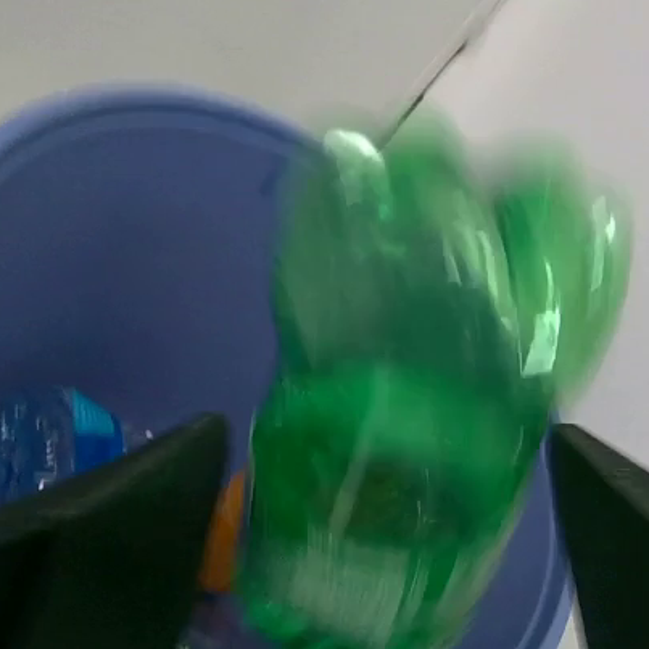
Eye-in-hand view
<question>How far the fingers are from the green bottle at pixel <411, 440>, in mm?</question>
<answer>23 millimetres</answer>
